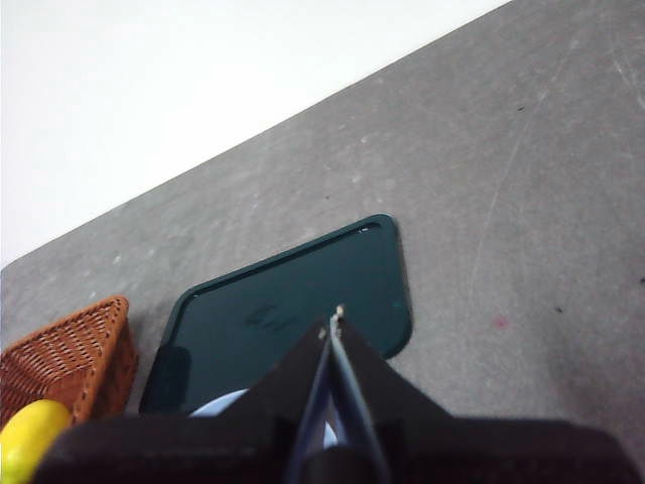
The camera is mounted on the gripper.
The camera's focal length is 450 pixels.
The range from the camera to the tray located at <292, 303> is 41.7 cm.
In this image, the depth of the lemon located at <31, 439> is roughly 37.7 cm.
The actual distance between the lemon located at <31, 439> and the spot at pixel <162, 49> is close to 56.1 cm.
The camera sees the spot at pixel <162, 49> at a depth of 70.1 cm.
